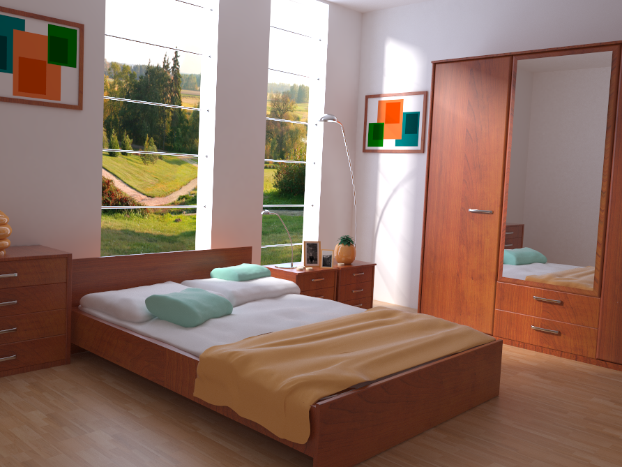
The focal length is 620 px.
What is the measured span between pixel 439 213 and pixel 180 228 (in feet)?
10.4

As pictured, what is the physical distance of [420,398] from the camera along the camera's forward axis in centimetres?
271

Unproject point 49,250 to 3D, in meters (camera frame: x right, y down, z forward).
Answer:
(-1.46, 0.10, 3.41)

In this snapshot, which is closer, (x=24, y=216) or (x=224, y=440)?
(x=224, y=440)

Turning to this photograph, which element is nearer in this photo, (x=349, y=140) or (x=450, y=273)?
(x=450, y=273)

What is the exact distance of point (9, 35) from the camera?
11.1ft

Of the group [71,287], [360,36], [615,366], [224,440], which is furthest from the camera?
[360,36]

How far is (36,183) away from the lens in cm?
359

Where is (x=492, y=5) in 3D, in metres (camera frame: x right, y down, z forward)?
(1.40, -1.76, 4.77)

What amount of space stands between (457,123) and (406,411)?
2513mm

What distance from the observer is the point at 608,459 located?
8.49 ft

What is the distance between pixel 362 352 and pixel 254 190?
237 centimetres

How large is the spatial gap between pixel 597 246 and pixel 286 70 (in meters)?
4.33

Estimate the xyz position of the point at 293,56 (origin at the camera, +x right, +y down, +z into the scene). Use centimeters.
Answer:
(-20, -206, 716)

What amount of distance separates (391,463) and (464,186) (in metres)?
2.52

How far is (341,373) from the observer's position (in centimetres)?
245

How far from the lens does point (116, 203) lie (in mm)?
6243

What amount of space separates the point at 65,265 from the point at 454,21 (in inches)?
139

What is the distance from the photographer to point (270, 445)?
2539mm

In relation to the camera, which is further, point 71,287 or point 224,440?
point 71,287

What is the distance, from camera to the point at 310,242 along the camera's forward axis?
4598 mm

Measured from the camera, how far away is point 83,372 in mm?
3298

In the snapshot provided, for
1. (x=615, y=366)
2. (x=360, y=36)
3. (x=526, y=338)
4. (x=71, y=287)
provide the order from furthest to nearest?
(x=360, y=36) → (x=526, y=338) → (x=615, y=366) → (x=71, y=287)
